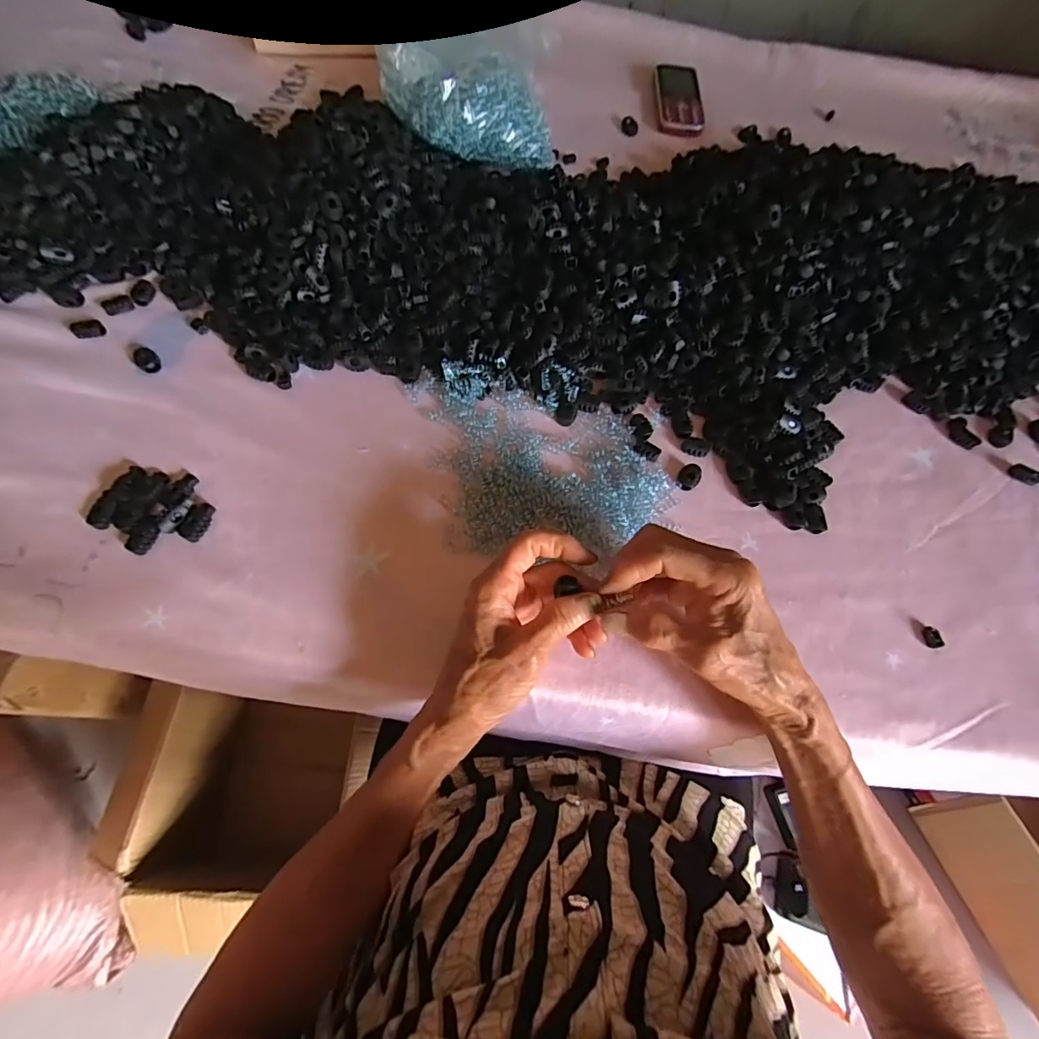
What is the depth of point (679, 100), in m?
0.590
